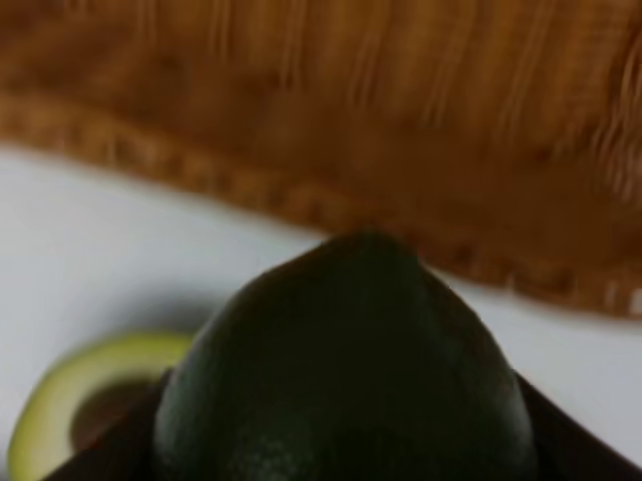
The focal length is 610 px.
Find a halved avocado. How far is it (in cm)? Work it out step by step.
Location: (90, 388)
Opposite edges: (8, 462), (153, 331)
Size in the image = sqrt((153 - 8)^2 + (462 - 331)^2) = 195 px
Real size: about 7.0 cm
Depth = focal length * real size / size in the image = 610 * 7.0 / 195 = 21.9 cm
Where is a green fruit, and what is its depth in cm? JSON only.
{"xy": [344, 370], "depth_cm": 8.5}
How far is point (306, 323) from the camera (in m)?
0.09
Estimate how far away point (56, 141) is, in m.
0.17
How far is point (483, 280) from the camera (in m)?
0.18
